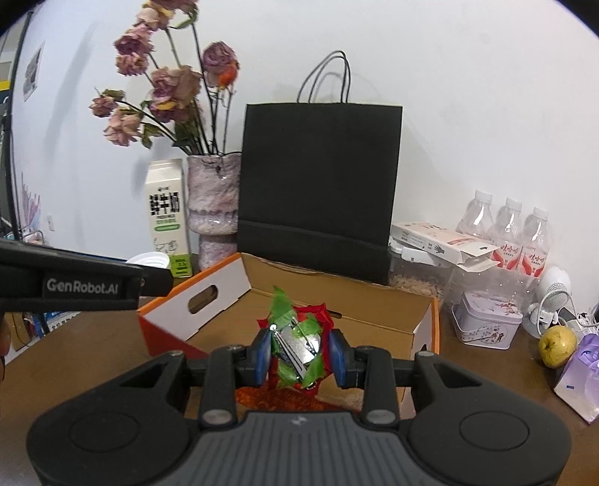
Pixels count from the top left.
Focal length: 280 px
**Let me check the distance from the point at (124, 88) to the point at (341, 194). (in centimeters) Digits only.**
75.7

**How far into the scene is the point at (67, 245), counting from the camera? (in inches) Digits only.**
39.7

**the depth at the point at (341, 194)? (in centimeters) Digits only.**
38.8

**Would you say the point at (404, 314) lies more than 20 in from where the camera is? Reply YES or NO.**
NO

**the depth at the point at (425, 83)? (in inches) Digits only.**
14.4

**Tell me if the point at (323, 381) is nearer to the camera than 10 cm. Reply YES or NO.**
NO

